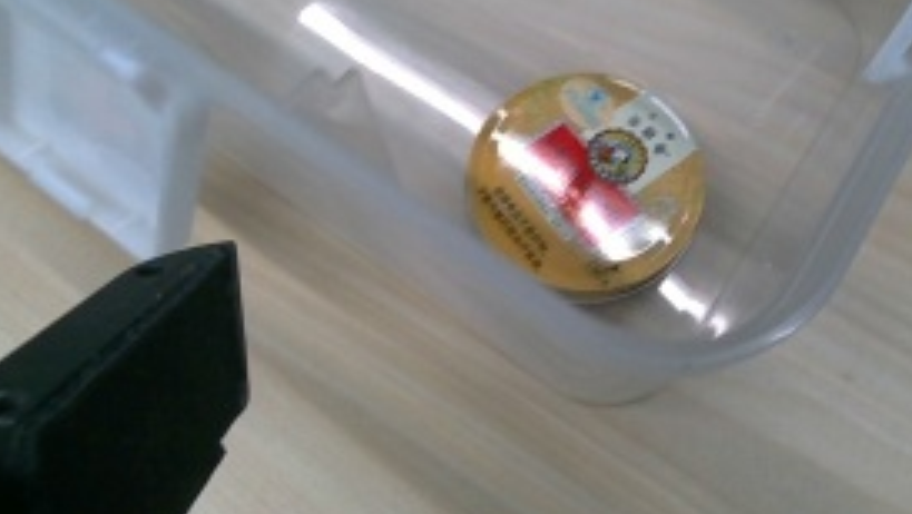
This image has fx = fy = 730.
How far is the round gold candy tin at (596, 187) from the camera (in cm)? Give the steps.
Physical size: about 6.9 cm
Endpoints: (492, 114), (683, 248)
Apparent size = sqrt((683 - 492)^2 + (248 - 114)^2) = 233 px
Distance = focal length * physical size / apparent size = 730 * 6.9 / 233 = 21.6 cm
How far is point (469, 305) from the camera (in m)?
0.226
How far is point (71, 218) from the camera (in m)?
0.235
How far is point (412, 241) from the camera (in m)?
0.233
